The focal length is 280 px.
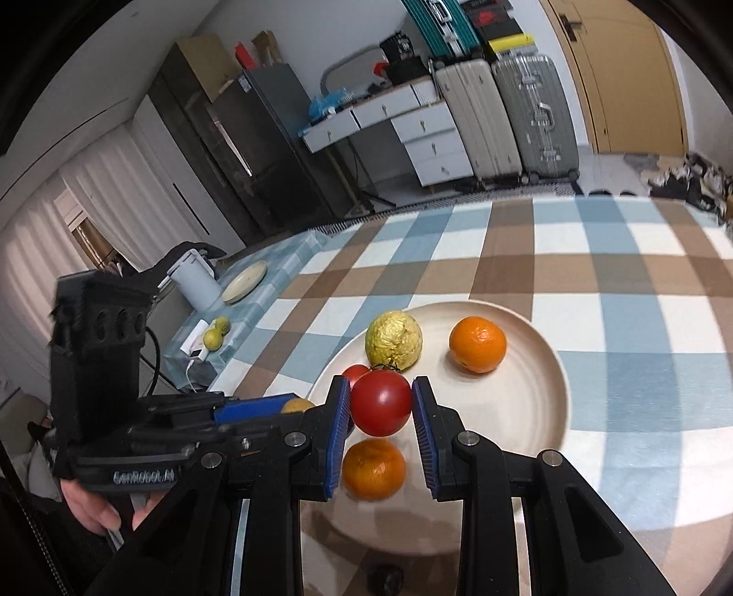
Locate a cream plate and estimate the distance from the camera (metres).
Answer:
[527, 404], 0.170 metres

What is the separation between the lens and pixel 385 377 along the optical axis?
125mm

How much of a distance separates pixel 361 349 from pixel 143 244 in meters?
3.723

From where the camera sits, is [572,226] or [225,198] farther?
[225,198]

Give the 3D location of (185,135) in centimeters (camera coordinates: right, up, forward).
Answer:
(-221.7, 206.7, 212.3)

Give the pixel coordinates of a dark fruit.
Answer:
[387,578]

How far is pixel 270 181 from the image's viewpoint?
7.491 feet

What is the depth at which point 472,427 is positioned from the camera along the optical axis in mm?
181

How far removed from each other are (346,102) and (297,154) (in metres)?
0.590

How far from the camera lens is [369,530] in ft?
0.499

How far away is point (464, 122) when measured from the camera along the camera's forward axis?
4.306 feet

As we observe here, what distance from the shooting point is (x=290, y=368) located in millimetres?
324

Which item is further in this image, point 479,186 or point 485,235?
point 479,186

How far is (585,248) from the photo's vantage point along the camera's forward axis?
0.245 meters

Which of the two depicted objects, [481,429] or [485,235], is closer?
[481,429]

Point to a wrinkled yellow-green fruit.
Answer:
(394, 339)

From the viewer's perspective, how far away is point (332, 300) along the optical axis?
1.290 ft

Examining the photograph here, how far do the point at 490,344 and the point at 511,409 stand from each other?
49 millimetres

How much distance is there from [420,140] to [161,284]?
1.733 m

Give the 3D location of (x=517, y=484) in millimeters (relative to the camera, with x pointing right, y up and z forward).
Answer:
(39, -47, 62)

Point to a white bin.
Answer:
(194, 280)
